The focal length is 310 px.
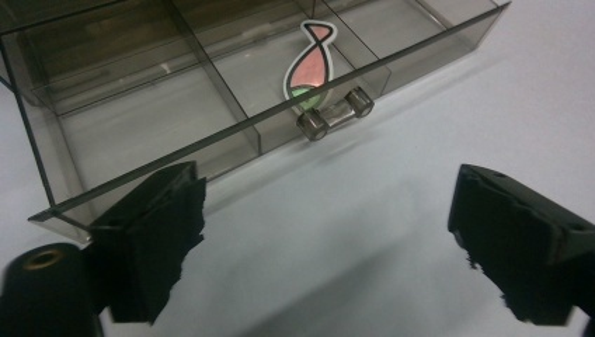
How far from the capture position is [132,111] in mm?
148

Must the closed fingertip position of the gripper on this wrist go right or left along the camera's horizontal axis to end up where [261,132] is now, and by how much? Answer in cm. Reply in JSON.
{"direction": "left", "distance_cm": 2.4}

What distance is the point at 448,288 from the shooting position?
119 millimetres

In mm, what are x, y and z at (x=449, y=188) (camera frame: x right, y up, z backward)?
(70, -9, -140)

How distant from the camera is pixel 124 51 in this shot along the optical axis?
16.3 centimetres

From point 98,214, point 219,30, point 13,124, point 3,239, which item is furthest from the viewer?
point 219,30

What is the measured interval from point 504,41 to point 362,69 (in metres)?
0.124

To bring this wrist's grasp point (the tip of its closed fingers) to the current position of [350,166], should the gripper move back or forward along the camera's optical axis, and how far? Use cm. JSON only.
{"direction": "forward", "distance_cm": 2.8}

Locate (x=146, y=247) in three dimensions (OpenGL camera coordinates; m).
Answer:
(-0.032, -0.017, -0.064)

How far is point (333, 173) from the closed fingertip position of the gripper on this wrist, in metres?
0.027

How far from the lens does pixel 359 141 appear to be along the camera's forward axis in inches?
5.85

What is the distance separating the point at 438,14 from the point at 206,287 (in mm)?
209

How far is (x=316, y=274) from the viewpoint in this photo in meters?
0.119

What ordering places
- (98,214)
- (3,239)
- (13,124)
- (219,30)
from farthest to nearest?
(219,30) → (13,124) → (3,239) → (98,214)

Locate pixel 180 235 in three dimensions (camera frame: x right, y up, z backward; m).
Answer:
(-0.030, -0.017, -0.077)

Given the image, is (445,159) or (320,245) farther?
(445,159)

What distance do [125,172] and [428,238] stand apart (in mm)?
134

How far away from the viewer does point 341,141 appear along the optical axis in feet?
0.485

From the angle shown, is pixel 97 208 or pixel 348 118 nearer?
pixel 97 208

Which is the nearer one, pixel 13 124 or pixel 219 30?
pixel 13 124

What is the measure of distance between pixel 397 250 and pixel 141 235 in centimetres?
9.8

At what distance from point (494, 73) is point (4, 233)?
0.250 metres

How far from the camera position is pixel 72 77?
153 mm

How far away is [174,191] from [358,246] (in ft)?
0.256

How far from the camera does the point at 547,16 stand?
205 mm

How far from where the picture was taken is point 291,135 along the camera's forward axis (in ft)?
0.460

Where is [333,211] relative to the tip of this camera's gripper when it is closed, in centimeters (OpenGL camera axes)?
(0.6, -1.1, -1.8)
